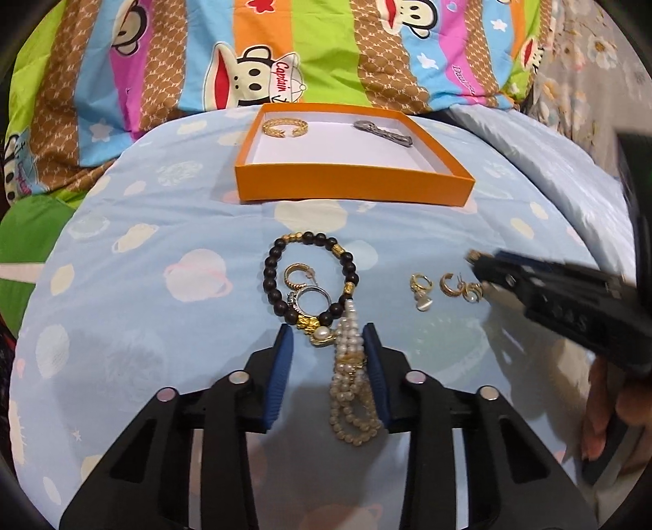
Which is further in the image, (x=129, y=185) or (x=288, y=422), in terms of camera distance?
(x=129, y=185)

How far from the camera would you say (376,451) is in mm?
91

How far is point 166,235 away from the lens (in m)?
0.16

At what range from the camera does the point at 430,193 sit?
0.654 ft

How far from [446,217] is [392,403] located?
0.587 feet

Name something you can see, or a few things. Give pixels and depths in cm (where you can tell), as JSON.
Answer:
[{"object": "black bead bracelet", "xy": [271, 281]}, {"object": "white pearl bracelet", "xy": [352, 387]}, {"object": "orange cardboard box", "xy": [350, 181], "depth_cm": 18.6}, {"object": "blue bedsheet", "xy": [142, 252], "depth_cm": 15.2}]

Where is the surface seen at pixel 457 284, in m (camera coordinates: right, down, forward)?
(0.090, 0.014, 0.154)

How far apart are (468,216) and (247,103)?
44.6cm

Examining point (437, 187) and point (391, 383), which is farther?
point (437, 187)

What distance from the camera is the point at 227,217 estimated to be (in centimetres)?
18.0

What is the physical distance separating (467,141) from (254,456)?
0.51 m

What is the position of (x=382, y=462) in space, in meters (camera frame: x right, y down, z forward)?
(0.026, 0.091, 0.087)

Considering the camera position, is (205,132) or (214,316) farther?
(205,132)

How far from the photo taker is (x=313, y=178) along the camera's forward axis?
0.18 metres

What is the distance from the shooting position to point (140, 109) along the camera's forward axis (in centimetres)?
36.1

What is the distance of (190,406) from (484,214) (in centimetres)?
27.1

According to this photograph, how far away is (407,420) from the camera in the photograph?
0.06m

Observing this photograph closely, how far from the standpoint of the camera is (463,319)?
0.453 feet
